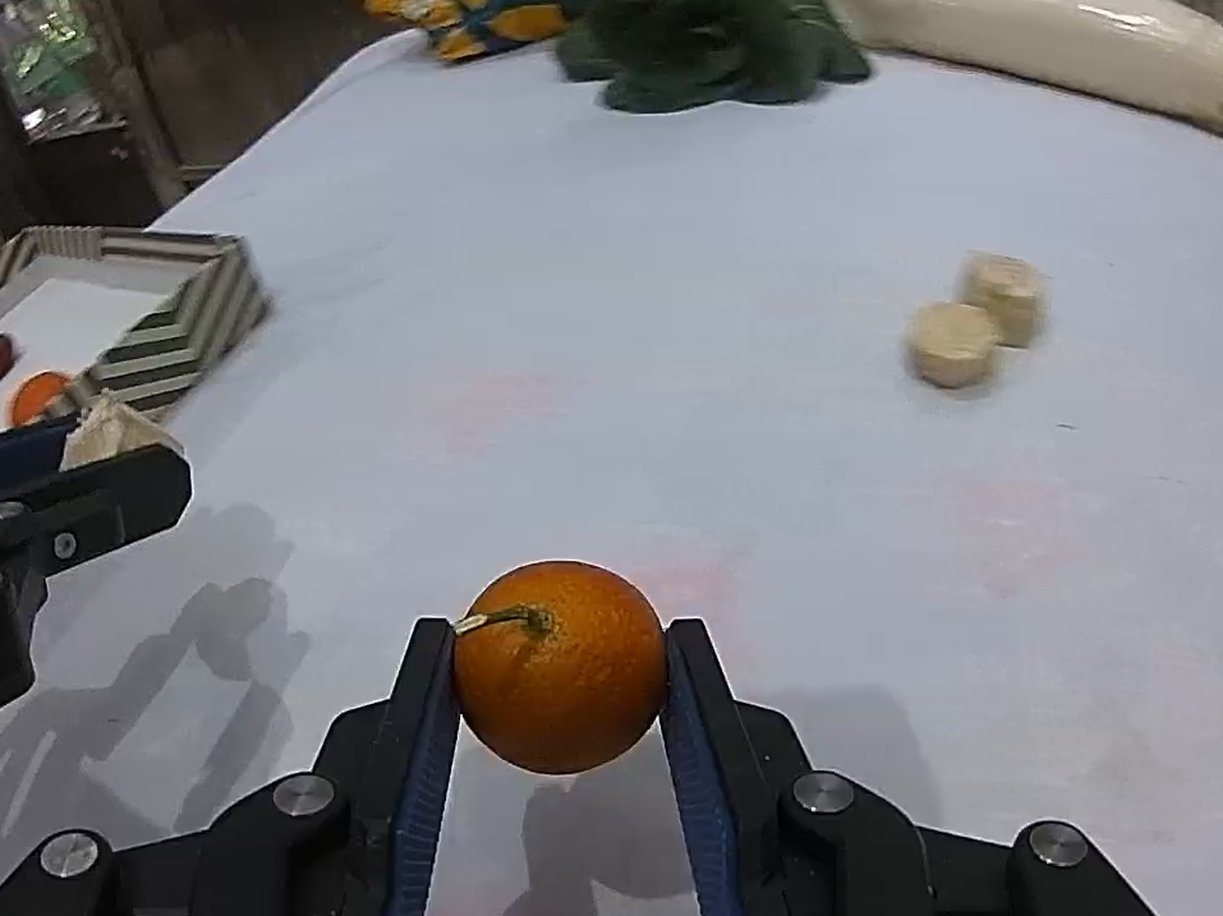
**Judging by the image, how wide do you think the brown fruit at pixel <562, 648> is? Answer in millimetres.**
31 mm

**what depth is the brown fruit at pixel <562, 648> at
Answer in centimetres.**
10.6 cm

